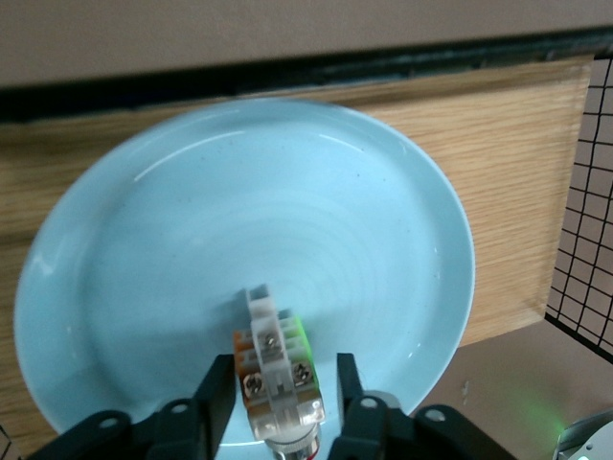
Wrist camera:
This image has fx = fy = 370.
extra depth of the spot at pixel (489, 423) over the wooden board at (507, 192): 357 millimeters
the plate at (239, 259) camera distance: 158 millimeters
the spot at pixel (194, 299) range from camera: 159 millimeters
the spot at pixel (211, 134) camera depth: 131 millimeters
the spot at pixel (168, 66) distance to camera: 267 millimeters
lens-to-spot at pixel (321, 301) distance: 177 millimeters
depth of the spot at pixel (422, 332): 194 millimeters
